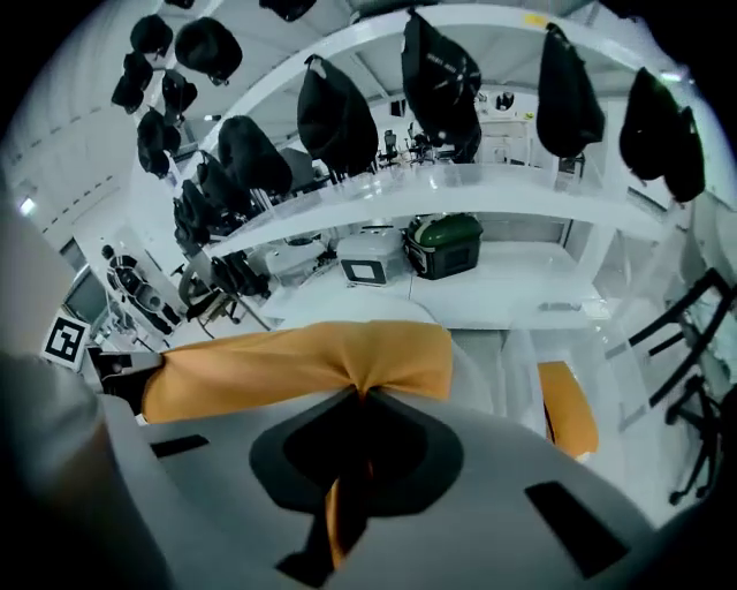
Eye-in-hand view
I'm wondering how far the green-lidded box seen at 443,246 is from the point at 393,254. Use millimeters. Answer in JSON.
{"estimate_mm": 218}
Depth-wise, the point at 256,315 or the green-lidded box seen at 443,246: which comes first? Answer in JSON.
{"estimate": "green-lidded box seen at 443,246"}
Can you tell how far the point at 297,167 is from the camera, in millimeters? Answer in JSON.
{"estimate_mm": 1333}
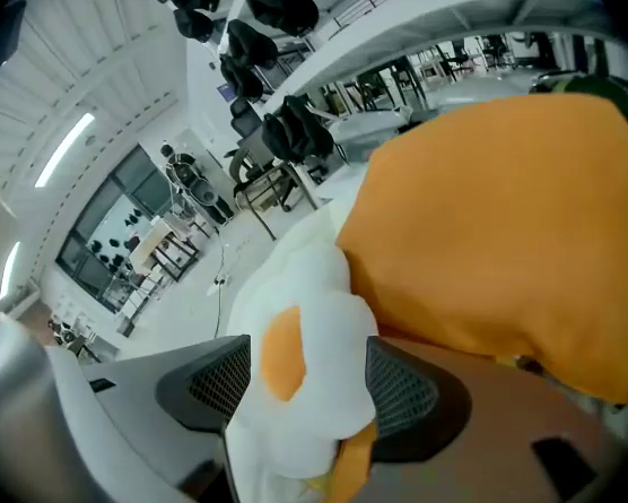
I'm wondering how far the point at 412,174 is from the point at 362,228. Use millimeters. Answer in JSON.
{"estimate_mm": 115}
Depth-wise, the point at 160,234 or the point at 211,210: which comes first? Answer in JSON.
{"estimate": "point at 160,234"}
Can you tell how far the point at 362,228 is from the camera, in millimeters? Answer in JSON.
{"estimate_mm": 276}
